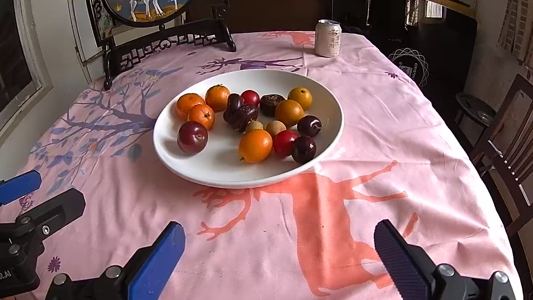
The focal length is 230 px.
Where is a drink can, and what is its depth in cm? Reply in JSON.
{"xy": [327, 38], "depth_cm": 49.1}
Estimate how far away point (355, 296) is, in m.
0.158
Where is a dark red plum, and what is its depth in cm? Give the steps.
Pixel: (192, 137)
Endpoints: (180, 149), (204, 126)
Span in pixels = √((204 - 180)² + (149 - 126)²) = 33 px
Actual span ≈ 4.0 cm
Depth = focal length · actual span / span in pixels = 230 · 4.0 / 33 = 27.9 cm
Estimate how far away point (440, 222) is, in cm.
19.4
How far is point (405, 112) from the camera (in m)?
0.340
